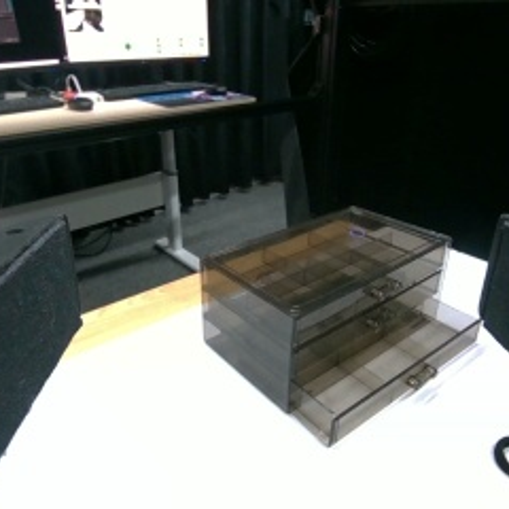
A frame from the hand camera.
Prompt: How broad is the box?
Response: 0.246 meters

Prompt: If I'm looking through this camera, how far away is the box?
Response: 0.381 meters

